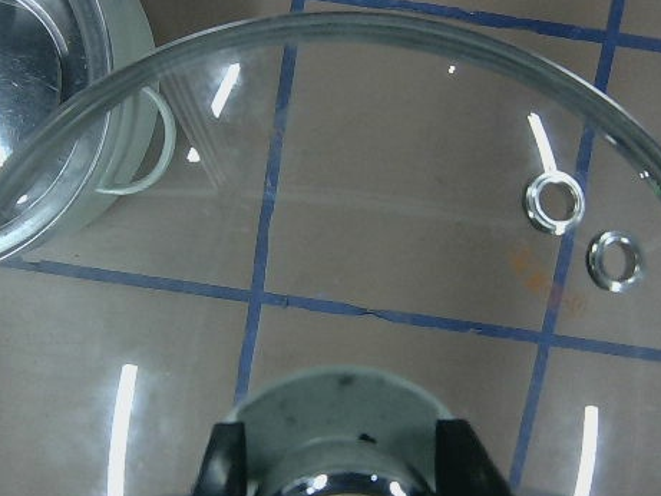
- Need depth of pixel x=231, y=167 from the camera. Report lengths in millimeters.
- around 490 mm
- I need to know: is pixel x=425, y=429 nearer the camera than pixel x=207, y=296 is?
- yep
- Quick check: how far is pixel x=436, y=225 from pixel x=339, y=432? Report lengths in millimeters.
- around 390 mm
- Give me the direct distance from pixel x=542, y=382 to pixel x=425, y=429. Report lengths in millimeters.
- around 436 mm
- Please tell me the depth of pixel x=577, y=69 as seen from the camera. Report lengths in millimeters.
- around 507 mm
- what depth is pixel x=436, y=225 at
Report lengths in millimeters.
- around 525 mm
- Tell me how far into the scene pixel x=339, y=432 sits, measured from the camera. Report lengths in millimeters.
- around 148 mm
